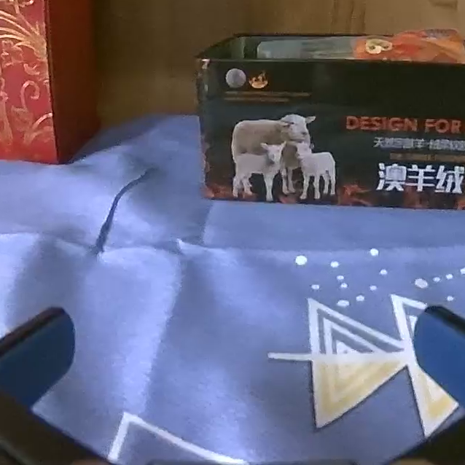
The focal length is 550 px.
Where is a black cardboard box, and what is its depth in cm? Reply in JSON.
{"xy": [397, 134], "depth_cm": 29.0}
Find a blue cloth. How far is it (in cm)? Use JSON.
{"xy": [239, 331], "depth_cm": 20.9}
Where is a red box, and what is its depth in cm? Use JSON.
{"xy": [25, 101], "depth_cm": 36.9}
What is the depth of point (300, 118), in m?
0.297
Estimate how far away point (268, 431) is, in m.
0.163
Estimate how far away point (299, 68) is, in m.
0.288
